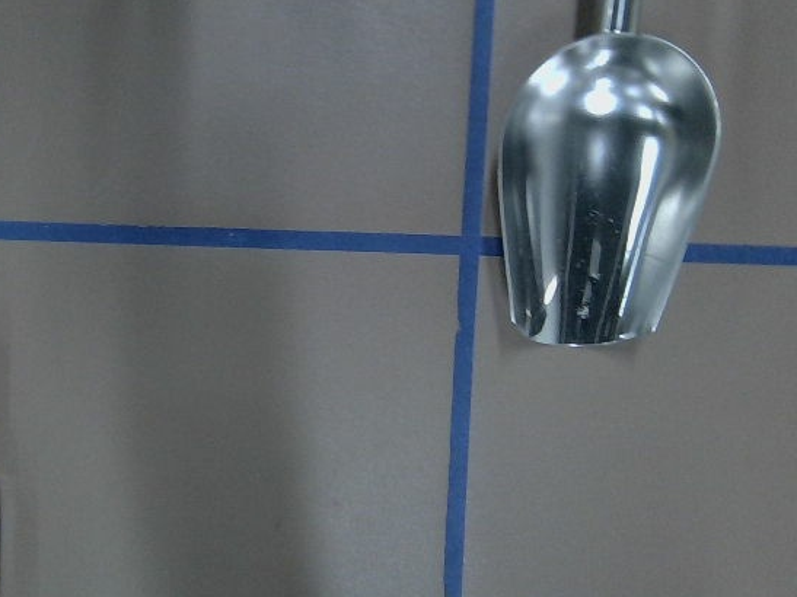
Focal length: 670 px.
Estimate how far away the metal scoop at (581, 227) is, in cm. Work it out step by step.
Actual span ≈ 15.6 cm
Edges: (541, 343), (649, 35)
Span in pixels = √((649 − 541)² + (343 − 35)²) = 326 px
Distance from the camera = focal length × actual span / span in pixels = 670 × 15.6 / 326 = 32.1 cm
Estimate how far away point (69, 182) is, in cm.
35.8
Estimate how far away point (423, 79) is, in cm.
34.7
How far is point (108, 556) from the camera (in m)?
0.366
